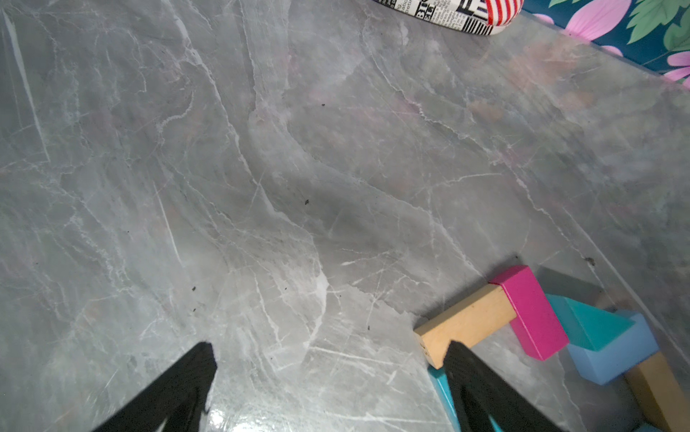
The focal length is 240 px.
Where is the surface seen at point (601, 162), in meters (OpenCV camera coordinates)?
(0.255, -0.049, 0.231)

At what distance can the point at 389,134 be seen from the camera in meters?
0.215

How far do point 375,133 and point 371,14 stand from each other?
0.388 feet

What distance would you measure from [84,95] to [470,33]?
1.154 feet

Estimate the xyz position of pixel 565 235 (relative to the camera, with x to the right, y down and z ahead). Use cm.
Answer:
(20.5, 1.5, 21.5)

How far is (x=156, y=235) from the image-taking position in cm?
18.4

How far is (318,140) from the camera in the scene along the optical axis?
8.20 inches

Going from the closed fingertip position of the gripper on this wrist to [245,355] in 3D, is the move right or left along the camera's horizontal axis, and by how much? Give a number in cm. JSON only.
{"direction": "left", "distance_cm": 6.6}

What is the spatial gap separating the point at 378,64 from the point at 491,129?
0.120m

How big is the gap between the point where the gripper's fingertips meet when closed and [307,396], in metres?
0.110

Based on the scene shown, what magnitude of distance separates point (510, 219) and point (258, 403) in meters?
0.247

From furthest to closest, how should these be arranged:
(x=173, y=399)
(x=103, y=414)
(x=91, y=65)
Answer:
(x=91, y=65)
(x=103, y=414)
(x=173, y=399)

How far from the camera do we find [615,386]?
197mm

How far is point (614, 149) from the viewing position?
0.772 feet

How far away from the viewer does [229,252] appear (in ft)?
0.613

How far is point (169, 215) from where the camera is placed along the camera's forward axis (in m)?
0.187

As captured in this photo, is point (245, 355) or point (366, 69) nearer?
point (245, 355)

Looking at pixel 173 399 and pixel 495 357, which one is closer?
pixel 173 399

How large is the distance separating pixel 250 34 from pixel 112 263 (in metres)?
0.212

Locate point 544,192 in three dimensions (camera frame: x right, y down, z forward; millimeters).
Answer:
(191, -21, 220)

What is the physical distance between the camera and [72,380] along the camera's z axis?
0.539 ft

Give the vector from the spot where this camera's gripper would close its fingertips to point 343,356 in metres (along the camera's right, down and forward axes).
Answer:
(0.005, 0.048, 0.087)

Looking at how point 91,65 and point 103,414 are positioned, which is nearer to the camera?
point 103,414

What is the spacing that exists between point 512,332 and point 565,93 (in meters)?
0.225

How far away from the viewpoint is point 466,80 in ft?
0.762

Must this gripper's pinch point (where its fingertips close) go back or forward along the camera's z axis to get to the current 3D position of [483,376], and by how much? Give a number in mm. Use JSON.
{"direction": "back", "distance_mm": 21}

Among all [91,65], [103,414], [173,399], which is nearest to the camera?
[173,399]
